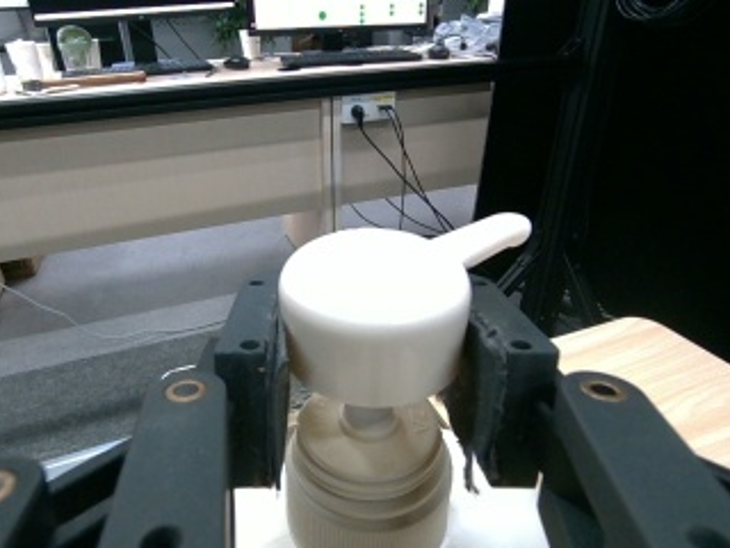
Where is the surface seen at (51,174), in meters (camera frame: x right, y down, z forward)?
(-0.844, -0.268, 1.261)

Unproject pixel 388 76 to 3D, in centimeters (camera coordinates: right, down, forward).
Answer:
(4.7, -40.1, 101.2)

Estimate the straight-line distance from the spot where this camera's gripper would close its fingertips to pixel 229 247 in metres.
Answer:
2.130

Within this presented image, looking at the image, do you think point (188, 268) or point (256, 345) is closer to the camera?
point (256, 345)

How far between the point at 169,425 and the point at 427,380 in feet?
0.140

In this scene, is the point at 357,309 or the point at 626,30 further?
the point at 626,30

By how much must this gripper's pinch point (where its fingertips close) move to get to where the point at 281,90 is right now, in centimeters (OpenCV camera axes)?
(-15.8, -35.4, 81.0)

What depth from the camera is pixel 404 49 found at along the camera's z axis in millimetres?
1782

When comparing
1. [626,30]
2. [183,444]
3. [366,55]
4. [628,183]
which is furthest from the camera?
[366,55]

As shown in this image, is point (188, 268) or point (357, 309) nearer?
point (357, 309)

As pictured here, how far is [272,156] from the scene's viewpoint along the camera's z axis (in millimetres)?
1492

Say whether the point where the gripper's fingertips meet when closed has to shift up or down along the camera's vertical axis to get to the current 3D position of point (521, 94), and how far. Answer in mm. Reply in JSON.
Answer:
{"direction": "up", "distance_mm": 426}

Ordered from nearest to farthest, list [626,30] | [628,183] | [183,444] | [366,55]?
[183,444] < [626,30] < [628,183] < [366,55]

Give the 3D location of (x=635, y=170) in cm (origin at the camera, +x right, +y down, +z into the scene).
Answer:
(61.1, -23.6, 117.6)

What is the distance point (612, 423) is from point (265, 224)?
92.95 inches

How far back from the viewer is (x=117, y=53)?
5.359 feet

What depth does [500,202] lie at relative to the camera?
1336 millimetres

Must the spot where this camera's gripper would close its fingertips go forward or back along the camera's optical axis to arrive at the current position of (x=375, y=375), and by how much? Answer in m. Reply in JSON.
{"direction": "back", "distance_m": 0.032}

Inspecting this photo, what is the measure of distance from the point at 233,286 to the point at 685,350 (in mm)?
1604

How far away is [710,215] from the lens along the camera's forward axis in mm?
1066

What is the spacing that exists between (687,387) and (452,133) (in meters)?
1.373

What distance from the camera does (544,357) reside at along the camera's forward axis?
0.080 metres

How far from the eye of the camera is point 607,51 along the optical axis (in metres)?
1.097

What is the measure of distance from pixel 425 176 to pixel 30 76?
1259 millimetres

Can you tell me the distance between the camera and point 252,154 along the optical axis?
146.6cm

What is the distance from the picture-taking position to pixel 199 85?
85.4 centimetres

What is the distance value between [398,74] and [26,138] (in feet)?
3.125
